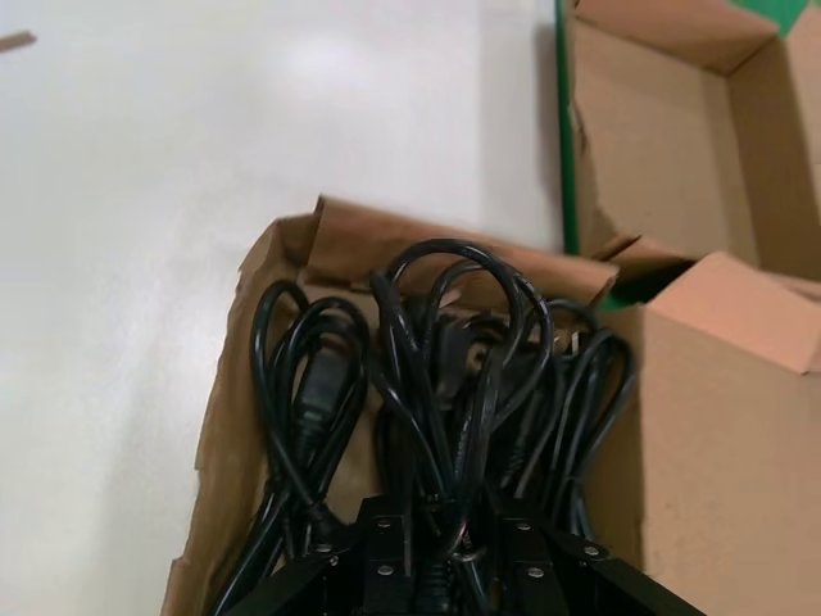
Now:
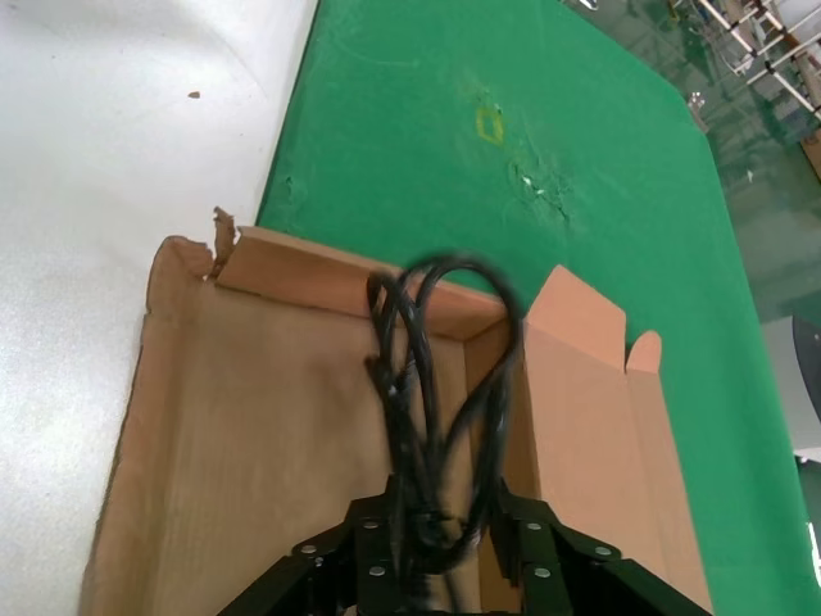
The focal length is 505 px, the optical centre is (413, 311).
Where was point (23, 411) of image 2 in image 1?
[474, 93]
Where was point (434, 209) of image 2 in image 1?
out of view
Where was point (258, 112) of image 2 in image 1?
out of view
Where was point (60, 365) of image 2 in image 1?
[482, 71]
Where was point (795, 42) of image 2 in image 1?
out of view
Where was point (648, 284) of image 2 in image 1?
out of view
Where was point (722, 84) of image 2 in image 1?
out of view
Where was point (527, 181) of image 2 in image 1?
out of view
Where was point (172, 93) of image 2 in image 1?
out of view
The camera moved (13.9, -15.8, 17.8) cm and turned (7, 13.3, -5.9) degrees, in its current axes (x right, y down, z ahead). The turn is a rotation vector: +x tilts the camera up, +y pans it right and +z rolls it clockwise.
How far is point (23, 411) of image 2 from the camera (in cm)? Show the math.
Same point in image 1: (474, 93)
Lens distortion: small
Without the rotation = (474, 93) rotated by (-7, -13.3, 5.9) degrees = (374, 165)
Disparity in x = 374 - 23 = 351 px
Pixels from centre = 374 - 413 = -39 px
Depth = (focal length * move right - pixels from centre * move ahead) / disparity = (505 * 13.9 - (-39) * 17.8) / 351 = (7019.5 - (-694.2)) / 351 = 7713.7 / 351 = 22.0 cm
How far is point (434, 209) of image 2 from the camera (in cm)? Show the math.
Same point in image 1: out of view, so can't triangulate
Depth by eye ~ 38.7 cm
